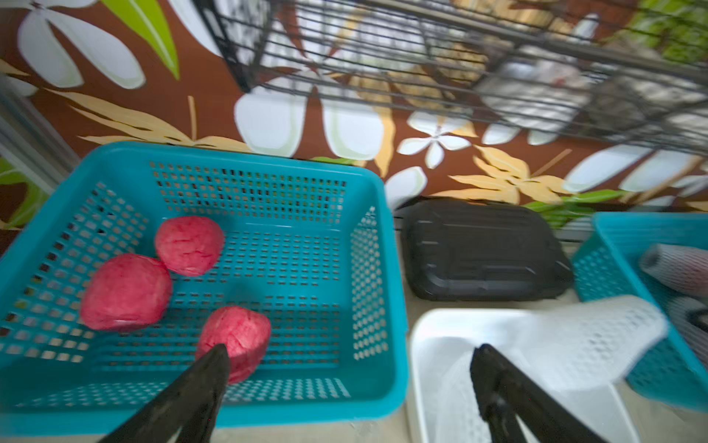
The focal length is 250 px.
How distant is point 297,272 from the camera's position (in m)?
0.355

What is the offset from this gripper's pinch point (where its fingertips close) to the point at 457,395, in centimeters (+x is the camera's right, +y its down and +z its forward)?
(11.0, 12.2, 16.5)

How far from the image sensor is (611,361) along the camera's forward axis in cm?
25.7

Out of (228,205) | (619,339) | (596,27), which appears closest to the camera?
(596,27)

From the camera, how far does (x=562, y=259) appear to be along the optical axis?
0.375m

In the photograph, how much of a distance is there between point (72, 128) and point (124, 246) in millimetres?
143

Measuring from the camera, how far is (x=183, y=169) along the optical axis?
316 mm

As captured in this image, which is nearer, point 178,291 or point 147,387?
point 147,387

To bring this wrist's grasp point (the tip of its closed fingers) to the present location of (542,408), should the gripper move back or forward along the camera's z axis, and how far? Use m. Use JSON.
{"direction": "back", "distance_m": 0.031}

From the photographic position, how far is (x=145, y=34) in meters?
0.226

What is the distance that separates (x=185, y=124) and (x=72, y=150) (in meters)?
0.161

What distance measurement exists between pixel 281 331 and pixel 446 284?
21.7cm

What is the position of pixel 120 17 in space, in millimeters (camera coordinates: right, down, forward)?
(-202, -164, 215)

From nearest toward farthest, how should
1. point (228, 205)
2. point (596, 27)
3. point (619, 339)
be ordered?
point (596, 27), point (619, 339), point (228, 205)

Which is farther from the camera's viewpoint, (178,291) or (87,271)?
(178,291)

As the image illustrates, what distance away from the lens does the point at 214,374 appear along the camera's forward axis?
0.277 feet

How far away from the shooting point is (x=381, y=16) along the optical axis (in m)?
0.224

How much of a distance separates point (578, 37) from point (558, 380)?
13.09 inches

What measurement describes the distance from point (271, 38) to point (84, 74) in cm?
19.6

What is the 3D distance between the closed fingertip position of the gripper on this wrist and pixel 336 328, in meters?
0.245

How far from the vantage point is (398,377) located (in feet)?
0.711

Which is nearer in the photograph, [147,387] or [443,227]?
[147,387]

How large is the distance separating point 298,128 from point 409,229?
0.204 metres

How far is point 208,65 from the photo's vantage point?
249 millimetres

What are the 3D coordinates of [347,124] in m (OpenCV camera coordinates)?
(-0.006, -0.110, 0.311)

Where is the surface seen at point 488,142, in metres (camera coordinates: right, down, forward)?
(0.189, -0.099, 0.344)

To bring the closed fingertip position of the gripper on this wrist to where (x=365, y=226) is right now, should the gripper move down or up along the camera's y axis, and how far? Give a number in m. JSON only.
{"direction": "up", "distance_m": 0.040}
